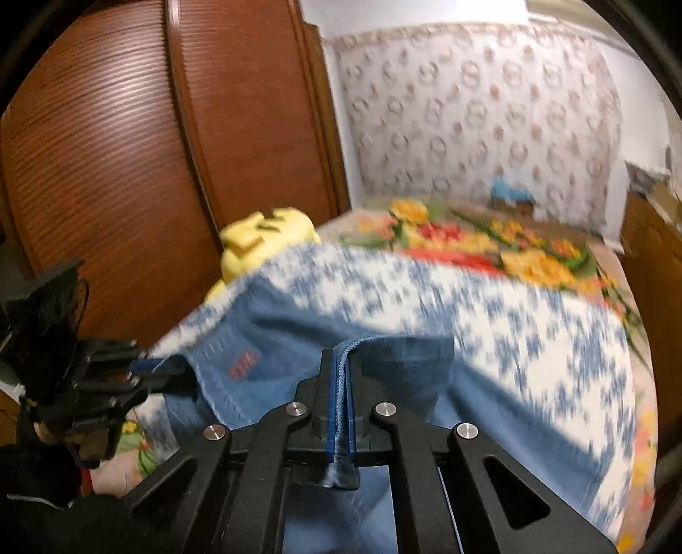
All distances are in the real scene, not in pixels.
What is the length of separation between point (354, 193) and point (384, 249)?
5.077 ft

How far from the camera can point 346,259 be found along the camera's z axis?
48.8cm

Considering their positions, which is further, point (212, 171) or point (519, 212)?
point (519, 212)

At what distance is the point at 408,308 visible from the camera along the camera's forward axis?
0.360 m

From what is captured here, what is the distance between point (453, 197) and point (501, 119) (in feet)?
2.495

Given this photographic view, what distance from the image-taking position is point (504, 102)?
1.235 metres

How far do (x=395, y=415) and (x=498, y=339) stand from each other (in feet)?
0.925

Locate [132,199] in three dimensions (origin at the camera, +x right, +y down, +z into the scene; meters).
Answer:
(-0.624, -0.289, 0.617)

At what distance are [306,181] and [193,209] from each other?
60.3 cm

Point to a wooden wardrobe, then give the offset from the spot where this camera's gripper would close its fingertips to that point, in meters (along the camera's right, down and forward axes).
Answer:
(128,170), offset (-0.634, -0.410, 0.445)

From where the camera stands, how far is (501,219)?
1169 millimetres

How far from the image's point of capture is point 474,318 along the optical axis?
0.324 m

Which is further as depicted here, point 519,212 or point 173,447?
point 519,212

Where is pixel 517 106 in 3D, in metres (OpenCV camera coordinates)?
(1.258, -1.292, 1.193)

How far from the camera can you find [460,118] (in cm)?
149.8

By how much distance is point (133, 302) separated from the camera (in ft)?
2.284

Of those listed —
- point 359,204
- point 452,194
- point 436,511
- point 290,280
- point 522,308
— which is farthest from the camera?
point 359,204

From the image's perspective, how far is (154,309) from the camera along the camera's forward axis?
766 millimetres
